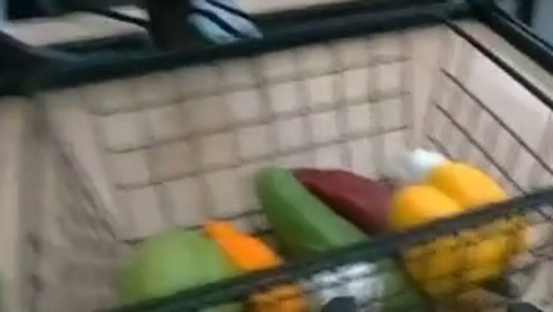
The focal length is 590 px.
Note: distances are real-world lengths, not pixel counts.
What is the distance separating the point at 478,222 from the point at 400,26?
0.495 meters

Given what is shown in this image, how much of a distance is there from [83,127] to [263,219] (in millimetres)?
221

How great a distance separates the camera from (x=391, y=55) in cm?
66.4

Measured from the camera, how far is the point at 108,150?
0.545 m

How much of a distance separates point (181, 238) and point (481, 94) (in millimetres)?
368

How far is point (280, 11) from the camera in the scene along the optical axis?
0.725 m

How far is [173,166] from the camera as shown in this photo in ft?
1.715

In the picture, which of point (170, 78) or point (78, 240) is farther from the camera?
point (170, 78)

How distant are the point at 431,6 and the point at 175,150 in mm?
375

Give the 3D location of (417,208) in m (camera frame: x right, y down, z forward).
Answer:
(0.082, 0.030, 0.334)

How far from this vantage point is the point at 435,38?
2.278 feet

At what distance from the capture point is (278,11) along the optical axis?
72.5 centimetres

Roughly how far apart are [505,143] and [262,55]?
0.288m

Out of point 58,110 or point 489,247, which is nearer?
point 489,247

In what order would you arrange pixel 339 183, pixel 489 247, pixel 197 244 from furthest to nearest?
1. pixel 339 183
2. pixel 197 244
3. pixel 489 247

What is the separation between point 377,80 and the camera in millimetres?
621

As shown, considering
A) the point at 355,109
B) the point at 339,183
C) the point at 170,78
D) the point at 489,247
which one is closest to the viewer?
the point at 489,247

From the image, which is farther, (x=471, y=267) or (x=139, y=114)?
(x=139, y=114)

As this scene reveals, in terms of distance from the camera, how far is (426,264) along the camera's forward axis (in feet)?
1.083

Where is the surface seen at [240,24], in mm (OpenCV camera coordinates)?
(-35, -142, 676)

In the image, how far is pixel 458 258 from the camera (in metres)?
0.319

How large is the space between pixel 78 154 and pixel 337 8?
1.163 feet

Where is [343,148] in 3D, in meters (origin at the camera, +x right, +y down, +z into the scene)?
(0.061, -0.006, 0.527)
